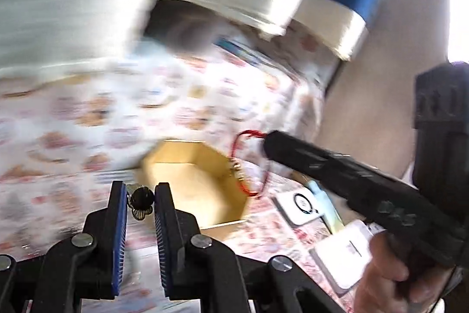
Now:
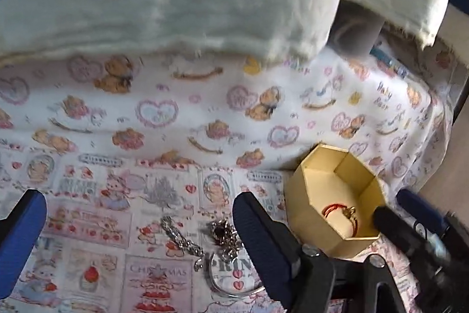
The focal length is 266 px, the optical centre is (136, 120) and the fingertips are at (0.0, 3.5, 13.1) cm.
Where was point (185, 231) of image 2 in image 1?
[40, 241]
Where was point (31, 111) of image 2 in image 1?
out of view
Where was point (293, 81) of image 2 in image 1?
[124, 84]
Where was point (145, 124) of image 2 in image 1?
out of view
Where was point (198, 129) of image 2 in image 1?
[35, 142]
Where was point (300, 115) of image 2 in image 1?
[139, 115]
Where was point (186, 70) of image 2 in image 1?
[11, 89]
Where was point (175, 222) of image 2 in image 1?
[30, 234]
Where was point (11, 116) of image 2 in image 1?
out of view
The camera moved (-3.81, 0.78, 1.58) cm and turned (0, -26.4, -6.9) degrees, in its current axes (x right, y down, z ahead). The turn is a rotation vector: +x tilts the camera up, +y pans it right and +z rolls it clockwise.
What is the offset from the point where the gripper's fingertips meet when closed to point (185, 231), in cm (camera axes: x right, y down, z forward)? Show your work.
Same point in image 1: (40, 241)
Lens distortion: too large to triangulate
Estimated depth ≈ 21.2 cm
Right of the camera ≈ 4.2 cm
Down from the camera ≈ 9.5 cm
Offset = (right, down, depth) - fingertips = (4.2, 9.5, 21.2) - (0.0, 3.5, 13.1) = (4.2, 6.0, 8.1) cm
Would the fingertips close on that exact spot? no
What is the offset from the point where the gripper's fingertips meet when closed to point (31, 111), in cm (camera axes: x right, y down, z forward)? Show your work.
Same point in image 1: out of view, so can't triangulate
Estimated depth ≈ 23.6 cm
Right of the camera ≈ -9.9 cm
Down from the camera ≈ -0.8 cm
Offset = (right, down, depth) - fingertips = (-9.9, -0.8, 23.6) - (0.0, 3.5, 13.1) = (-9.9, -4.3, 10.5) cm
Would the fingertips close on that exact spot? no
